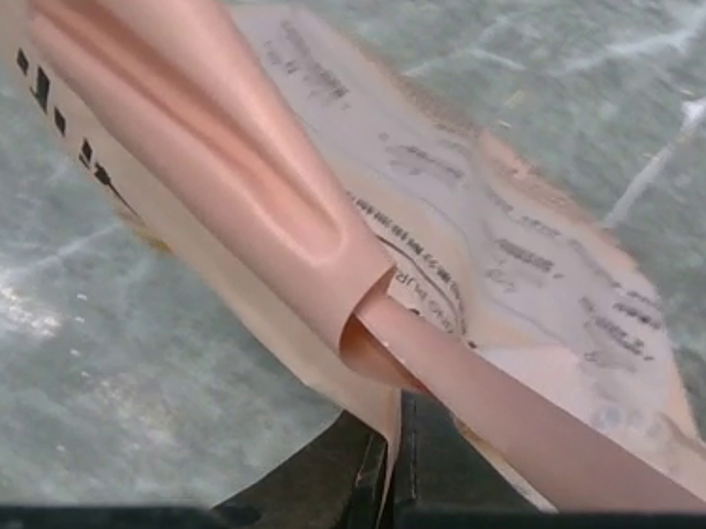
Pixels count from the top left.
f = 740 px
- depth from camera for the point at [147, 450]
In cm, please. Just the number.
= 35.4
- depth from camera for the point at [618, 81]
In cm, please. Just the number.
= 37.5
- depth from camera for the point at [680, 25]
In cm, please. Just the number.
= 37.8
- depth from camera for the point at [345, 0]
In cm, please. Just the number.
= 37.5
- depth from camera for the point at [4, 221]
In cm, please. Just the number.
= 36.2
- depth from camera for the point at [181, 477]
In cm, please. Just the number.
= 35.3
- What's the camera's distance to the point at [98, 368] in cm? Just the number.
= 35.7
